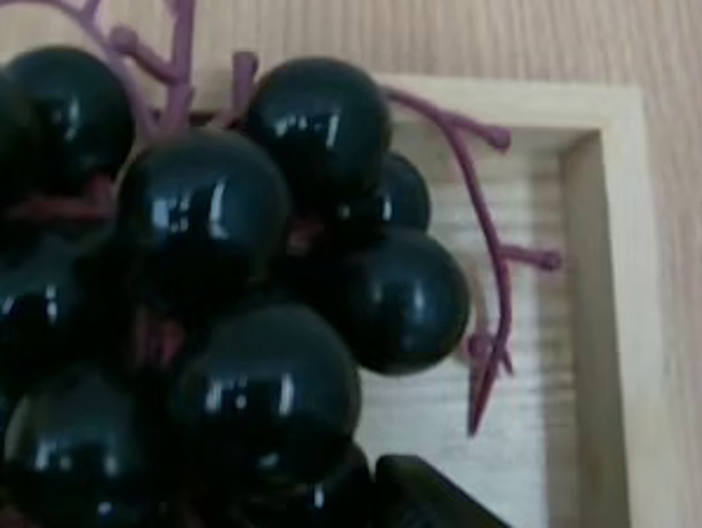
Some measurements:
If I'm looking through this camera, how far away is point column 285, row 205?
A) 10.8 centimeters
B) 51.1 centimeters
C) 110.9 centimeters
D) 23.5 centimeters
A) 10.8 centimeters
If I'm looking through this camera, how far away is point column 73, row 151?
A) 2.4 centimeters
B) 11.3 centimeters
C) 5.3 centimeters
B) 11.3 centimeters
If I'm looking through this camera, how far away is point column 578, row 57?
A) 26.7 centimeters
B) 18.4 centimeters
B) 18.4 centimeters
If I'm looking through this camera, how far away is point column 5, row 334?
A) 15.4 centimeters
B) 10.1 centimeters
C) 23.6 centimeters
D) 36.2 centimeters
B) 10.1 centimeters
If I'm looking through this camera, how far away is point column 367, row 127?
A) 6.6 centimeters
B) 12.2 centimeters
B) 12.2 centimeters
